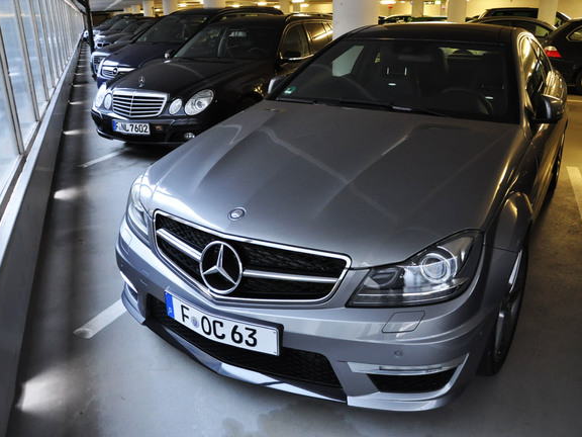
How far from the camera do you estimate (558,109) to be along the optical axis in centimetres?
244

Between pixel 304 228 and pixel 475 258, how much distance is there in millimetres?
540

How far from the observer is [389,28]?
10.4 feet

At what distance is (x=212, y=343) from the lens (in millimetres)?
1871

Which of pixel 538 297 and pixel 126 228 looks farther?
pixel 538 297

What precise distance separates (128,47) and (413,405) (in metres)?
7.11

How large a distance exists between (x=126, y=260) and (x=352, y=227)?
914 millimetres

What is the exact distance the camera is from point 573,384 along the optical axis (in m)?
2.05

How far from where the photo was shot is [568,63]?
8.71m

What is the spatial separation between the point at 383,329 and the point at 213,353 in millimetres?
650

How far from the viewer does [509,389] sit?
2.02 metres

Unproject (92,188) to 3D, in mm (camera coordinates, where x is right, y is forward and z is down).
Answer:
(-1627, 4310, -244)

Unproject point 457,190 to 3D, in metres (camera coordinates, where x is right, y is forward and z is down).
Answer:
(0.58, 1.84, -0.10)

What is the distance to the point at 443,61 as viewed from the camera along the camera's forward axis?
2.76 metres

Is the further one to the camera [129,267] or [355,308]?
[129,267]

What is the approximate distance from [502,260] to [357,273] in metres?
0.52

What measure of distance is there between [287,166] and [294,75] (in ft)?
3.99

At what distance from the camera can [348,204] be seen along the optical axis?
5.80 ft

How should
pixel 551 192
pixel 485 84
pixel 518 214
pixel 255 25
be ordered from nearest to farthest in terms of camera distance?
pixel 518 214 < pixel 485 84 < pixel 551 192 < pixel 255 25

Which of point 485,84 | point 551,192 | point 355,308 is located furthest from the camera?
point 551,192

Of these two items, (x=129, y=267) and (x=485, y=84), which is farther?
(x=485, y=84)

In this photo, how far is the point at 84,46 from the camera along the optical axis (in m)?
28.1

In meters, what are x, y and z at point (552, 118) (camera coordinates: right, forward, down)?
(1.22, 2.47, -0.47)
